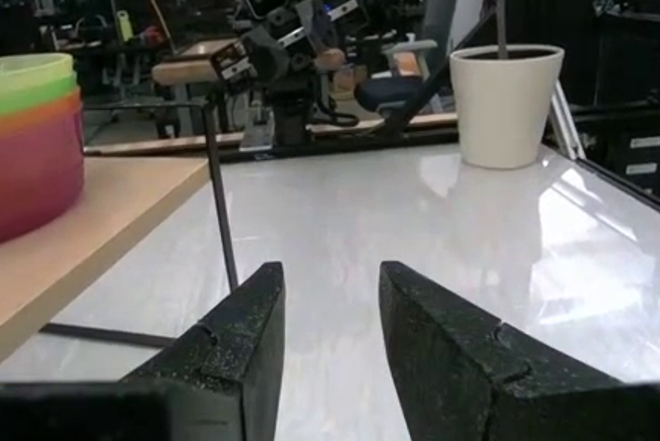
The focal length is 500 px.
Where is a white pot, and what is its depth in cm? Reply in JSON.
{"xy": [503, 87], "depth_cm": 61.5}
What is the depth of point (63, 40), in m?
4.89
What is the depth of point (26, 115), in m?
0.21
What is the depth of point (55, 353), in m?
0.42
